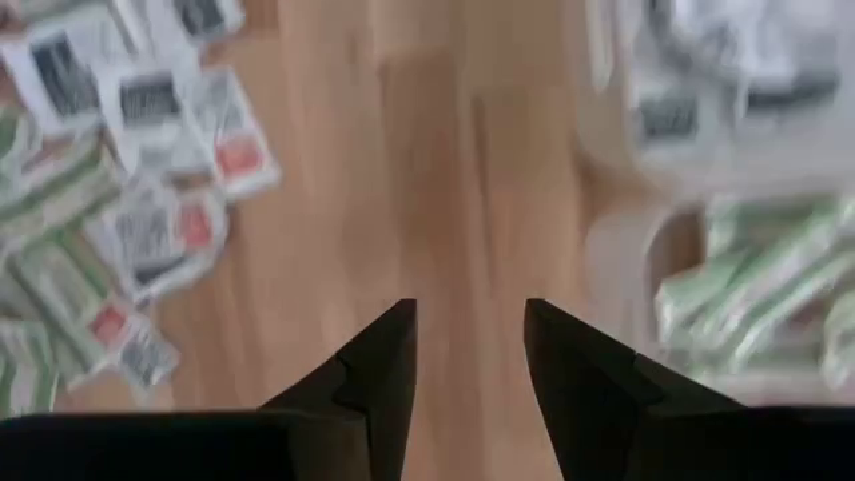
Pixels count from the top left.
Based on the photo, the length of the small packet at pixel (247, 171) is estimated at 62 mm.
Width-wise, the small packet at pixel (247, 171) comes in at 25 mm.
